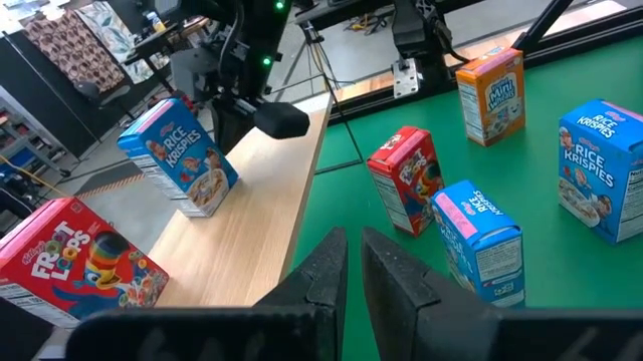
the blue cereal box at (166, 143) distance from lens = 32.7 centimetres
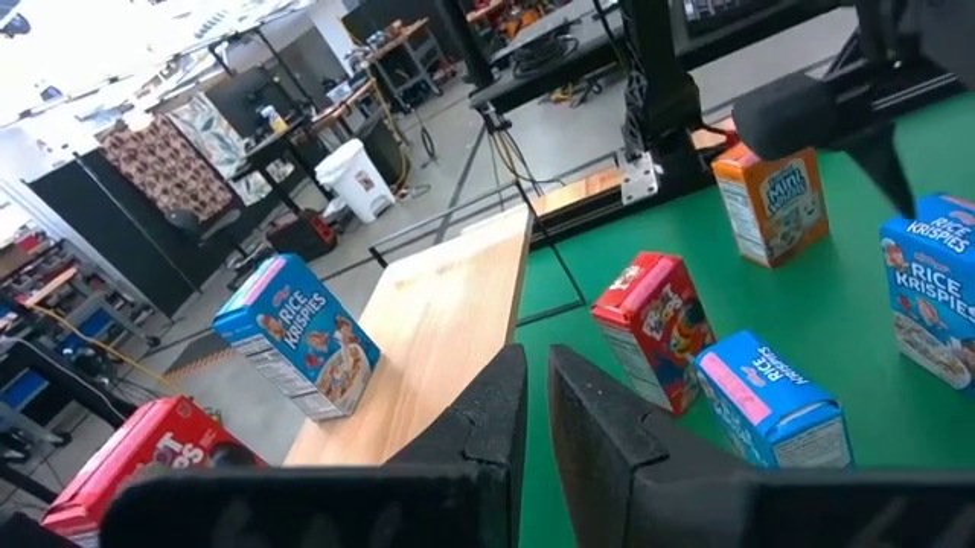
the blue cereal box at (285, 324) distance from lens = 37.0 centimetres
